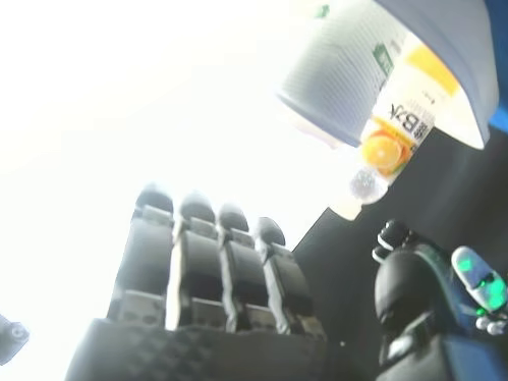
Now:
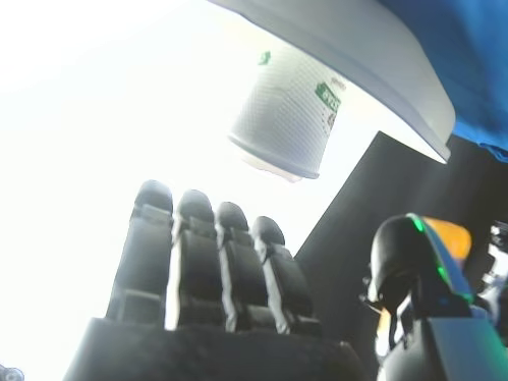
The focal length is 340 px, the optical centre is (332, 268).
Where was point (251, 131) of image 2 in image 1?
[302, 90]
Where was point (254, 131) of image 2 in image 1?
[304, 90]
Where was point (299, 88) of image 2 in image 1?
[357, 46]
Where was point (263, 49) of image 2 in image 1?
[319, 0]
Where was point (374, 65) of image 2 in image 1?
[444, 28]
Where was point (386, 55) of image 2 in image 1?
[456, 19]
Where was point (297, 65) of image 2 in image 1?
[358, 22]
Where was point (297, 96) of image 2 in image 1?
[354, 55]
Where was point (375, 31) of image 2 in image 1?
out of view
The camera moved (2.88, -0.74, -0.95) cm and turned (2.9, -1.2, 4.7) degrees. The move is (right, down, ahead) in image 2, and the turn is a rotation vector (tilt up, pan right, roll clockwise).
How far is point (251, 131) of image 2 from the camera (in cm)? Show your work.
Match in image 1: (302, 90)
Lens distortion: small
Corrected for the turn = (302, 90) rotated by (-2.9, 1.2, -4.7) degrees = (296, 114)
Disparity in x = 296 - 251 = 45 px
Pixels from centre = 296 - 332 = -36 px
Depth = (focal length * move right - pixels from centre * move ahead) / disparity = (340 * 2.88 - (-36) * (-0.95)) / 45 = (979.2 - 34.2) / 45 = 945 / 45 = 21.0 cm
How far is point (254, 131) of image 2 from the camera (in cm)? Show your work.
Match in image 1: (304, 90)
Lens distortion: small
Corrected for the turn = (304, 90) rotated by (-2.9, 1.2, -4.7) degrees = (298, 114)
Disparity in x = 298 - 254 = 44 px
Pixels from centre = 298 - 332 = -34 px
Depth = (focal length * move right - pixels from centre * move ahead) / disparity = (340 * 2.88 - (-34) * (-0.95)) / 44 = (979.2 - 32.3) / 44 = 946.9 / 44 = 21.5 cm
